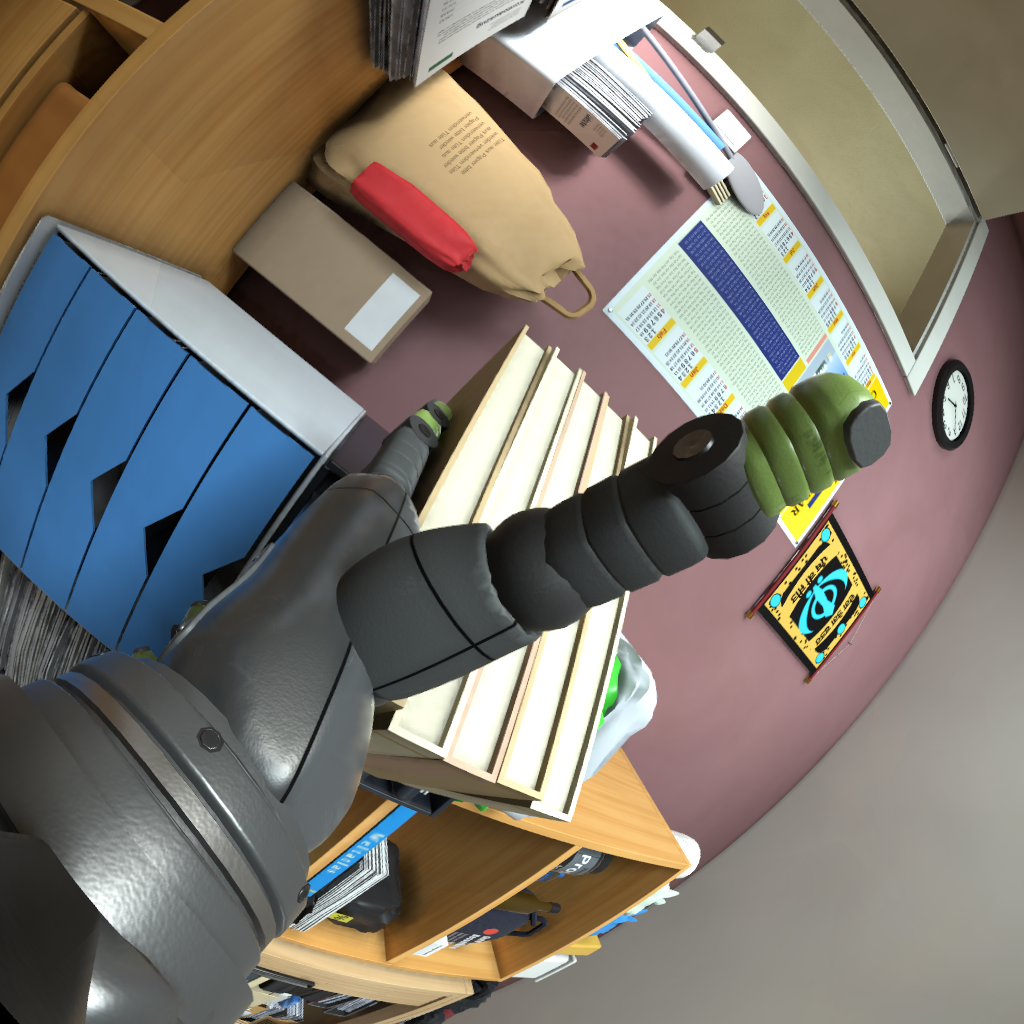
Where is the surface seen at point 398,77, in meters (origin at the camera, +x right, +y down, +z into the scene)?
(-0.132, -0.506, 0.395)

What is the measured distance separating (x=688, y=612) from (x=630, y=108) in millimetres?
979

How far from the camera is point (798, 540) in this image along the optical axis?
3.373ft

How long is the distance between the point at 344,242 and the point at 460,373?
283mm

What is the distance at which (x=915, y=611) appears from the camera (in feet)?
4.249

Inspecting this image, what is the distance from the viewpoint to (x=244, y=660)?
67mm

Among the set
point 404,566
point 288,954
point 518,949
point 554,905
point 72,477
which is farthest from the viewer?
point 518,949

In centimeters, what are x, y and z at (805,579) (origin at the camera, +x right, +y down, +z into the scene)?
(73.7, 16.9, 105.8)

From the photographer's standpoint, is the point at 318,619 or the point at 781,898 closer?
the point at 318,619

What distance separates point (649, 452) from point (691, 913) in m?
2.029

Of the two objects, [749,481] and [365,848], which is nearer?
[749,481]

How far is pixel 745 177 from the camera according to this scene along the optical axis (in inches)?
28.01

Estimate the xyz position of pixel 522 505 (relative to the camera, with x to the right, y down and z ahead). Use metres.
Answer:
(0.004, -0.002, 0.174)

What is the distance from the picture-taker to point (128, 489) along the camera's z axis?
0.271 m

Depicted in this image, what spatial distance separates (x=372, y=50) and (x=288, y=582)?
1.976ft

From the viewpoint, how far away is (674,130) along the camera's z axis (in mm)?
583

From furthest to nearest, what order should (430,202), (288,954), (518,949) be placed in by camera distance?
(518,949), (288,954), (430,202)

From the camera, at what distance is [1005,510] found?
1251 millimetres

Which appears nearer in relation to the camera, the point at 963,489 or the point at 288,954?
the point at 288,954

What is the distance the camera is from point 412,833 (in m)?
0.910

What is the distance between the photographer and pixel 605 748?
467 millimetres

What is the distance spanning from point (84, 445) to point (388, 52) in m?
0.503

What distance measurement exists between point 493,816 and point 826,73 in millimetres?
2697
